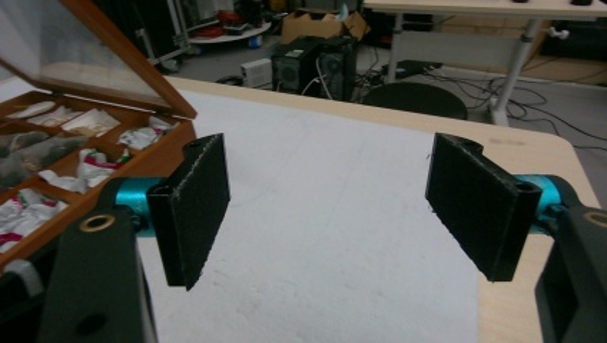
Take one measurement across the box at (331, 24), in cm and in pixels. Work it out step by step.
True size ≈ 70.3 cm
Opposite edges: (282, 26), (365, 23)
Size in pixels = sqrt((365 - 282)^2 + (26 - 23)^2) = 83 px
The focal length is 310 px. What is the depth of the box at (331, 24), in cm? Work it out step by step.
Distance from the camera = focal length * true size / size in pixels = 310 * 70.3 / 83 = 262.6 cm
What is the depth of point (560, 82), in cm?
211.1
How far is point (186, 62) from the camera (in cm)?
261.7
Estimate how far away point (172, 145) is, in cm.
31.1
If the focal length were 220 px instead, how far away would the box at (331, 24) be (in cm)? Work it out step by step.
Distance from the camera = focal length * true size / size in pixels = 220 * 70.3 / 83 = 186.3 cm
